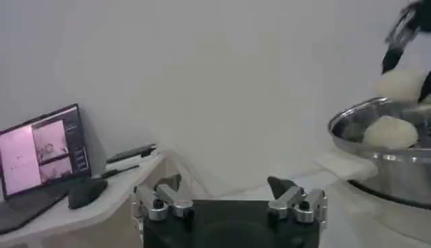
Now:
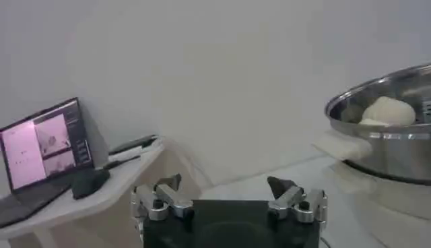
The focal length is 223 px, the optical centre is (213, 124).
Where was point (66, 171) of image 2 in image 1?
[62, 178]
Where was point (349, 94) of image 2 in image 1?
[351, 111]
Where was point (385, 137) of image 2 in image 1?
[389, 158]
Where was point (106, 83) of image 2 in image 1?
[107, 90]
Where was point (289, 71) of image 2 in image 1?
[290, 86]
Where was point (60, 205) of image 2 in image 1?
[56, 214]
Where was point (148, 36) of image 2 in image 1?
[152, 46]
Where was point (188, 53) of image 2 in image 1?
[191, 64]
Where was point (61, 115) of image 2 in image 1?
[60, 121]
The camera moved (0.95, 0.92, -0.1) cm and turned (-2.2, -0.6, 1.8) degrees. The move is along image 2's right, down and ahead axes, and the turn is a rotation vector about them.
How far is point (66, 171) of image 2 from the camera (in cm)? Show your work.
In image 1: (62, 178)
Lens distortion: small
With the camera's turn undone = (62, 178) rotated by (2.2, 0.6, -1.8) degrees = (68, 173)
Shift in x = 68 - 66 = 2 px, too small to triangulate
Depth ~ 76.0 cm
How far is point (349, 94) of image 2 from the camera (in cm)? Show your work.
In image 1: (351, 111)
Lens distortion: small
With the camera's turn undone = (351, 111) rotated by (2.2, 0.6, -1.8) degrees = (354, 98)
Shift in x = 354 - 349 = 5 px, too small to triangulate
Depth ~ 43.5 cm
